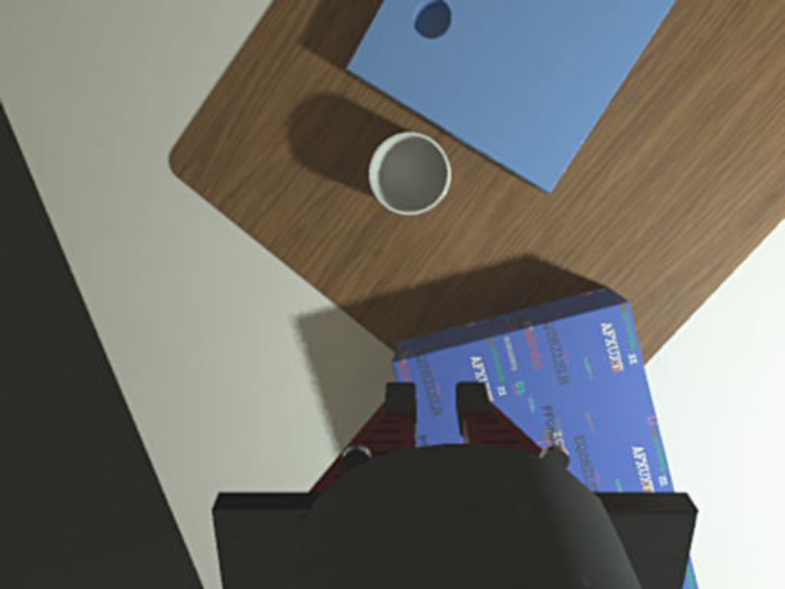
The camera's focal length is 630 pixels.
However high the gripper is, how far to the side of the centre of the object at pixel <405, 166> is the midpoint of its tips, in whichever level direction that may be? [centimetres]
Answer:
6.7 cm
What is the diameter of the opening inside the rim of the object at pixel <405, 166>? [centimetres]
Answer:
4.4 cm
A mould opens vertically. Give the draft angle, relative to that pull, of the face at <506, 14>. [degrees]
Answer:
90 deg
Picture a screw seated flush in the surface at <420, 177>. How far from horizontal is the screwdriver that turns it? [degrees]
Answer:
90 deg
